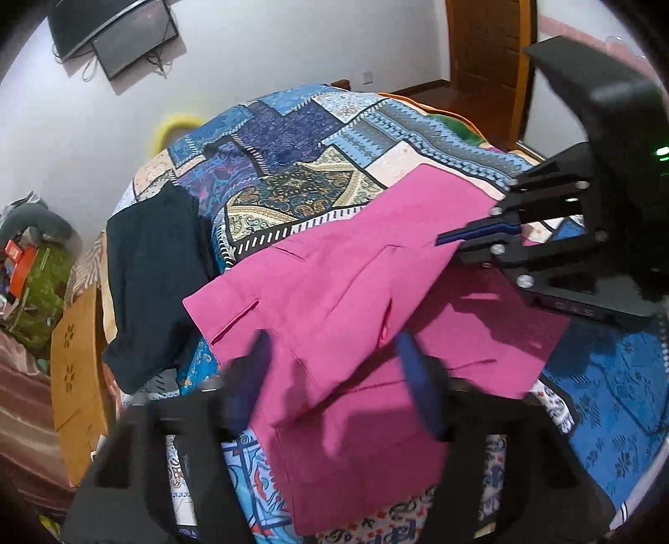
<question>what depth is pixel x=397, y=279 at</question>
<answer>Pixel x=397, y=279 has a depth from the camera of 14.2 centimetres.</answer>
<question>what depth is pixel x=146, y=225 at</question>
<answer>Pixel x=146, y=225 has a depth from the camera of 35.4 centimetres.</answer>
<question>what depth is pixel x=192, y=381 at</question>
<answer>Pixel x=192, y=381 has a depth from the camera of 23.6 centimetres.</answer>
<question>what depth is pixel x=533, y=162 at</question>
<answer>Pixel x=533, y=162 has a depth from the camera of 27.2 centimetres.</answer>
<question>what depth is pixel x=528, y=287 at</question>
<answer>Pixel x=528, y=287 has a depth from the camera of 9.5 centimetres.</answer>
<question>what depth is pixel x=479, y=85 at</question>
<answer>Pixel x=479, y=85 has a depth from the camera of 143.2 centimetres.</answer>
